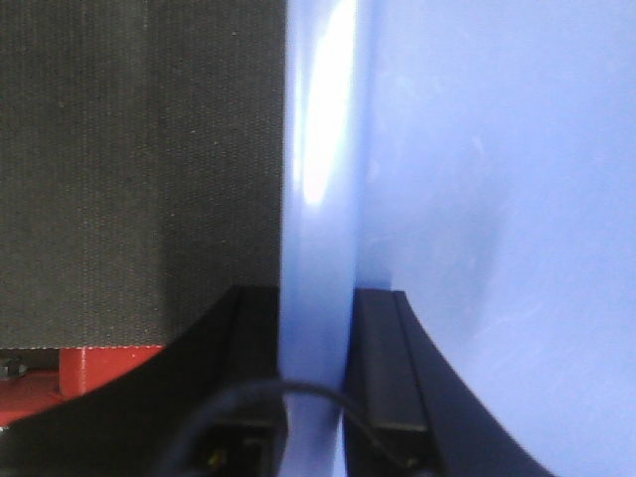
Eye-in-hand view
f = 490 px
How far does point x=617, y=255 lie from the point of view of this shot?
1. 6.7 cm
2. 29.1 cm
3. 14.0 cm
3.
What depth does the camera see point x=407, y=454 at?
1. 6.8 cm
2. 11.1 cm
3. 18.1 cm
1.
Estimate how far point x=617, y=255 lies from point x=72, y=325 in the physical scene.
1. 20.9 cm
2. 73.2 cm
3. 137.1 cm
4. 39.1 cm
1.
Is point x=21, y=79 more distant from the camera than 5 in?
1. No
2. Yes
2.
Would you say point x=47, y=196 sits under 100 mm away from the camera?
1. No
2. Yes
1.
